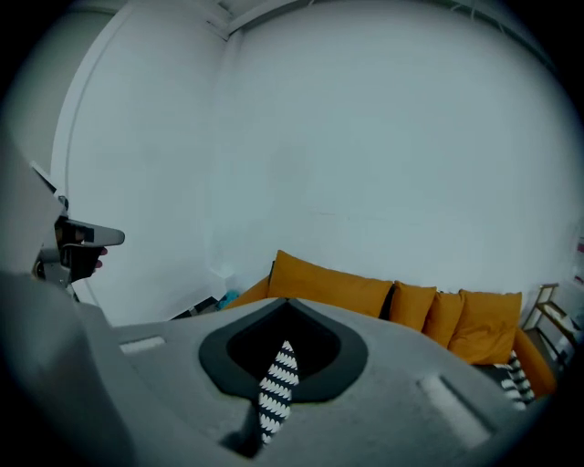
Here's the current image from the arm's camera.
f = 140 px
> Which is at a greater distance from the camera, the spot at pixel (329, 223) or the spot at pixel (376, 310)?
The spot at pixel (329, 223).
> What's the camera depth reading for the spot at pixel (220, 184) in inches?
36.6 inches.
> Is the spot at pixel (241, 313) less than 7 inches from the camera?
Yes.
